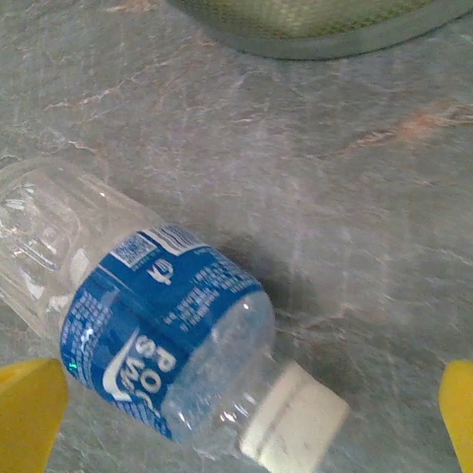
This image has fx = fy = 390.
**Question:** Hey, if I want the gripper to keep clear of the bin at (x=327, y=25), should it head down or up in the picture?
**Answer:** Down.

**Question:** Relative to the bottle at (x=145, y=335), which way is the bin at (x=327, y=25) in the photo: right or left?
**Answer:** Right.

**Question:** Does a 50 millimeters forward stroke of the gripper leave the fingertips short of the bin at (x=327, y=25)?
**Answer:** Yes.

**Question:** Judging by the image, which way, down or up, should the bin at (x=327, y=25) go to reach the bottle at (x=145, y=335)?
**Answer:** Down.

